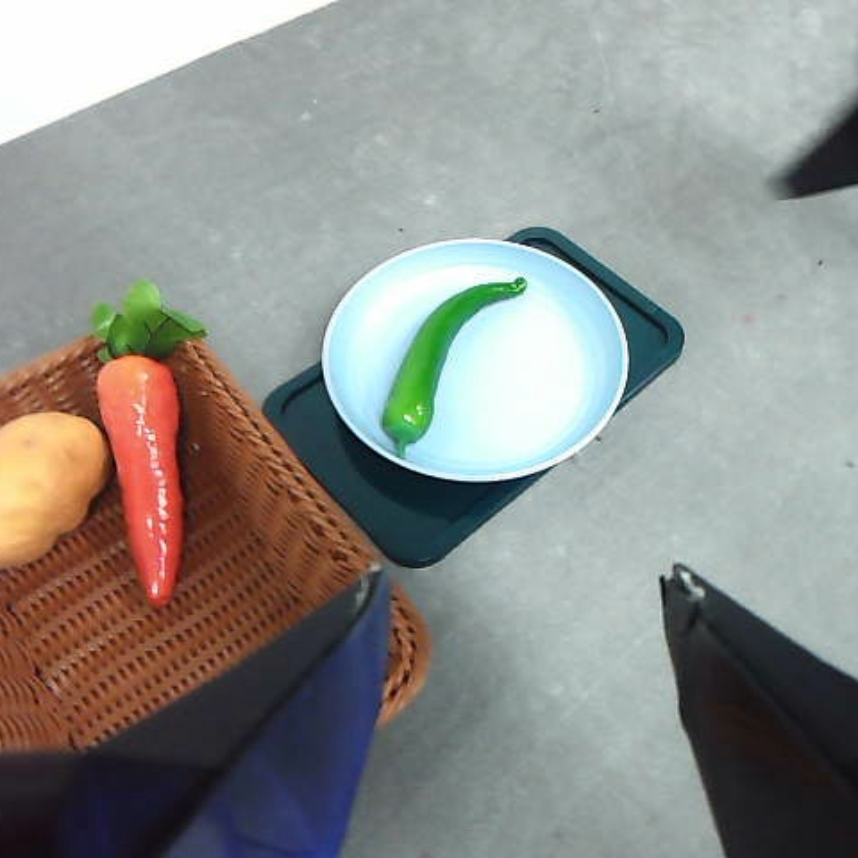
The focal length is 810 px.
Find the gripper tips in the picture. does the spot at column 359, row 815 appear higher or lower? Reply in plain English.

In the picture, the spot at column 359, row 815 appears lower than the gripper tips.

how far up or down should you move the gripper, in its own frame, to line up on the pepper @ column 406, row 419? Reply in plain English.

The gripper's vertical error to the pepper @ column 406, row 419, expressed in its own frame, is 0.096 m down.

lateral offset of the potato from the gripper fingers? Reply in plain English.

The lateral offset of the potato from the gripper fingertips is 0.262 m left.

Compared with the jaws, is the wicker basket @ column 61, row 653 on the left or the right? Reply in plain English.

Measured against the claw, the wicker basket lies left.

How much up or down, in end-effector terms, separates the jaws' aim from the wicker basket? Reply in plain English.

In the tool frame, the up-or-down offset from the tool line to the wicker basket is 0.187 m down.

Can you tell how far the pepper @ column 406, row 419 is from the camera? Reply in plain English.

The distance from the camera to the pepper @ column 406, row 419 is 0.498 m.

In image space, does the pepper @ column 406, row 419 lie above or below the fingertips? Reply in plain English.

In the 2D image, the pepper @ column 406, row 419 is above the fingertips.

